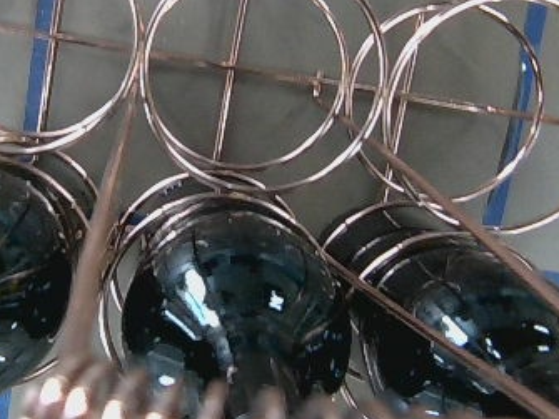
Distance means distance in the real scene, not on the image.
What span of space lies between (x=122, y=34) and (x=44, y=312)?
0.601 ft

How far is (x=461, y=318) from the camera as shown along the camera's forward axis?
0.244 metres

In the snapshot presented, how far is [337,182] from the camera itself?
391mm

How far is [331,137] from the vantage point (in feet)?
1.269

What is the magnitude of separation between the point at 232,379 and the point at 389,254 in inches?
4.67

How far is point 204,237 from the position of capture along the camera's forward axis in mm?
235

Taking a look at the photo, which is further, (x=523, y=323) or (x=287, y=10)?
(x=287, y=10)

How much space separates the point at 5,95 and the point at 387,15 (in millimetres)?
191

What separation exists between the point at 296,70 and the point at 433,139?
7.8 centimetres

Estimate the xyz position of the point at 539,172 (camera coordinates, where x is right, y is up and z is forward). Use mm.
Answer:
(133, 19, 410)

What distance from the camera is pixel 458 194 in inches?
15.92

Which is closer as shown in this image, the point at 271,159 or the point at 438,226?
the point at 438,226

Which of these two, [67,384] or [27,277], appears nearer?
[67,384]

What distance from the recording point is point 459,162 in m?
0.401

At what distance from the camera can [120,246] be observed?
0.312 m

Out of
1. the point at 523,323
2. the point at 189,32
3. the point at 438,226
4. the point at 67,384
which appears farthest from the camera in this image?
the point at 189,32

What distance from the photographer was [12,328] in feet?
0.693

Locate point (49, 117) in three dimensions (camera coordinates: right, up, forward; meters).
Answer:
(-0.113, 0.045, 0.367)

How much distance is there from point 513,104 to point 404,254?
0.505 feet

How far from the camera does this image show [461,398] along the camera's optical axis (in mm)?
236

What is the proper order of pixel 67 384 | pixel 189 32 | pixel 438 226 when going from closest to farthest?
pixel 67 384, pixel 438 226, pixel 189 32

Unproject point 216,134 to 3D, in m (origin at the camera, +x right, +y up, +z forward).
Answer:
(-0.031, 0.037, 0.380)

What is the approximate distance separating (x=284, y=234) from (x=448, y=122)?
0.183m
